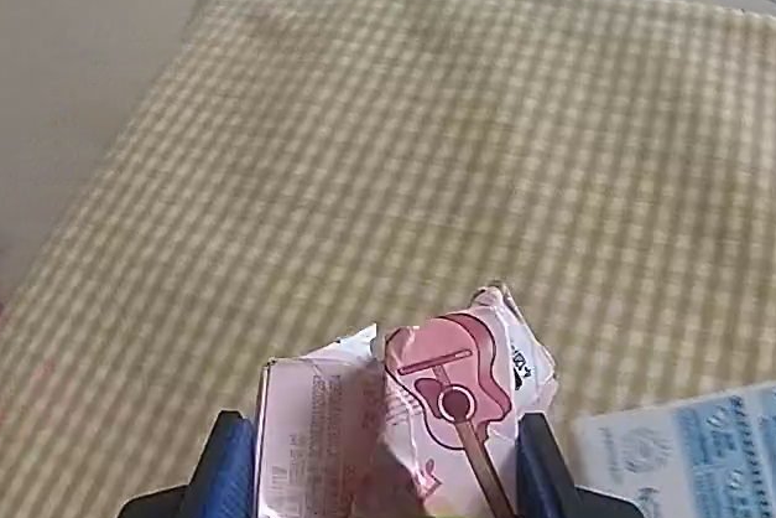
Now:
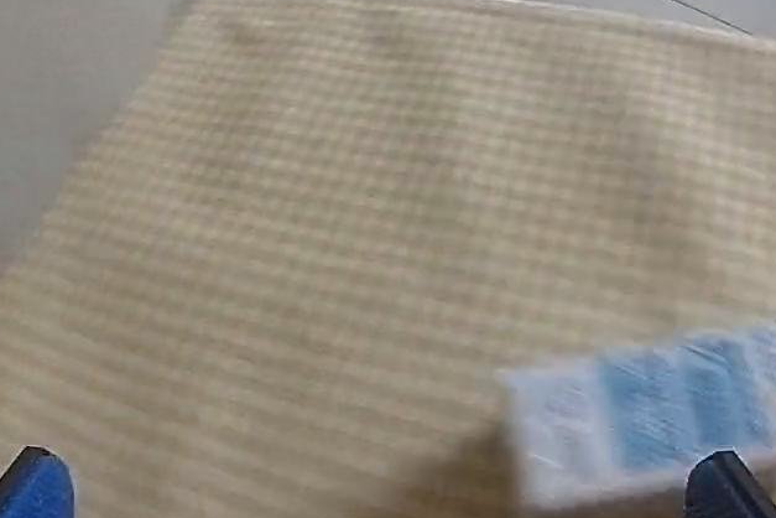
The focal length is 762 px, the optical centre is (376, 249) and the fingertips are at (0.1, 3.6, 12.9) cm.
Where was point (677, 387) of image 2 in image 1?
[762, 437]
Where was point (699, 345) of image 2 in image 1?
out of view
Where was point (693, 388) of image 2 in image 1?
out of view
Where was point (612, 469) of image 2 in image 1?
out of view
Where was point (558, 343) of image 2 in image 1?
[622, 376]
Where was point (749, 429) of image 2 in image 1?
out of view
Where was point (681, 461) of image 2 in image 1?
out of view
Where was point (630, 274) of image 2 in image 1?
[699, 297]
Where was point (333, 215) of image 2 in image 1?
[372, 229]
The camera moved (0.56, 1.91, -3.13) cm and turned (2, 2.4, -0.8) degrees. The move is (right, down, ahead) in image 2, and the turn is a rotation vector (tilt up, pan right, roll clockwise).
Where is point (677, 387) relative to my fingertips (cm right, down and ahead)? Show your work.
In image 1: (762, 437)
Lens distortion: too large to triangulate
Depth by eye ~ 23.9 cm
Right of the camera ~ 10.1 cm
Down from the camera ~ 4.6 cm
Offset = (right, down, depth) - fingertips = (10.1, 4.6, 23.9) - (0.1, 3.6, 12.9) = (10.0, 1.0, 11.0) cm
Would the fingertips close on that exact spot? no
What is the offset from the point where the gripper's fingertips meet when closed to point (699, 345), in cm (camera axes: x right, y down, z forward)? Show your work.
In image 1: out of view, so can't triangulate
Depth by eye ~ 24.7 cm
Right of the camera ~ 11.2 cm
Down from the camera ~ 3.3 cm
Offset = (right, down, depth) - fingertips = (11.2, 3.3, 24.7) - (0.1, 3.6, 12.9) = (11.1, -0.3, 11.8) cm
Would the fingertips close on that exact spot? no
